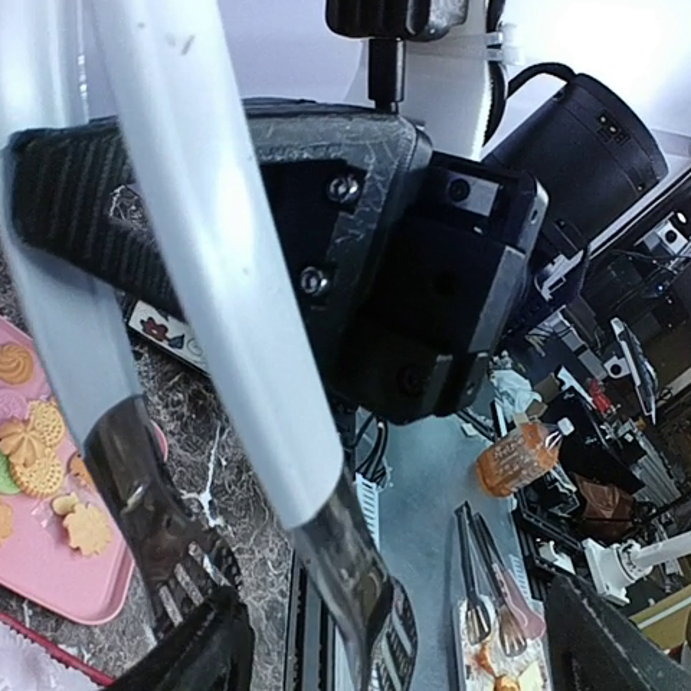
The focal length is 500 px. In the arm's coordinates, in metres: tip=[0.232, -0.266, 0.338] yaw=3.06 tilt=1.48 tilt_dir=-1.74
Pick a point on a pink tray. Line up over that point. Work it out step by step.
Pink tray: at (35, 562)
Going straight down, the gripper lands: below the image
Error right in the image ≈ -0.066 m
Error up in the image ≈ 0.105 m
Image right, in the arm's axes = (cos(yaw), sin(yaw)) = (cos(3.06), sin(3.06)) = (-0.997, 0.082)
Image up, in the arm's axes = (-sin(yaw), cos(yaw)) = (-0.082, -0.997)
Move = error right · image right + error up · image up = -0.066 · (-0.997, 0.082) + 0.105 · (-0.082, -0.997) = (0.057, -0.110) m
New position = tip + move = (0.232, -0.266) + (0.057, -0.110) = (0.289, -0.376) m
Distance to move = √(0.057² + (-0.110)²) = 0.124 m
Lined up before the move (within 0.02 m)? 0.124 ≥ 0.02, so no
